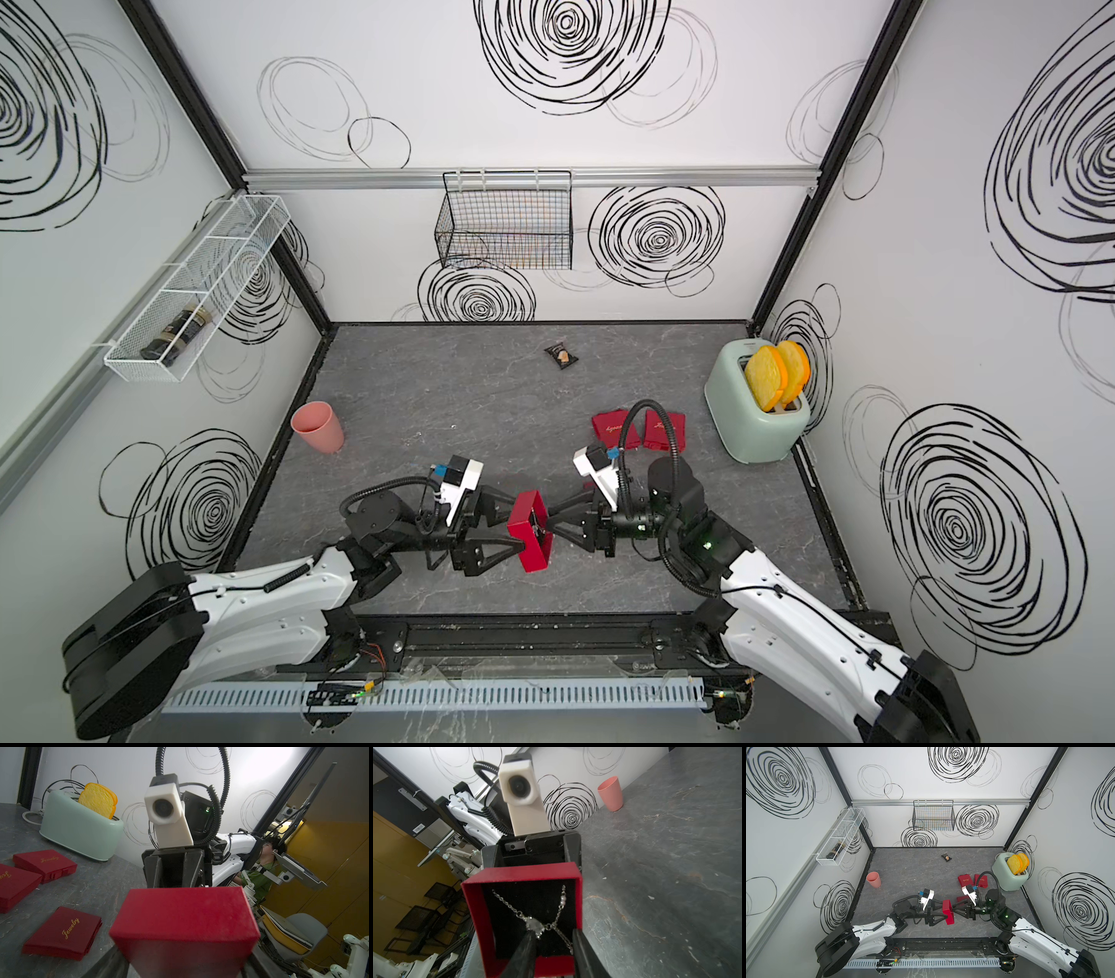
<question>How far away does pixel (540,876) sit from the point where this was shot, in cm? A rough figure will do.</question>
<answer>It's 9 cm away.</answer>
<question>What distance is pixel (687,779) from the camera at, in cm? A rough figure will do.</question>
<answer>I'd estimate 40 cm.</answer>
<question>Answer this for the image: pixel (666,866) closer to the camera than pixel (683,803)?</question>
<answer>yep</answer>
<question>Guess how far pixel (470,937) is from the lens. (in cm) A rough figure will do.</question>
<answer>61 cm or so.</answer>
<question>Is pixel (543,921) less than 7 cm out from the lens?</question>
<answer>nope</answer>
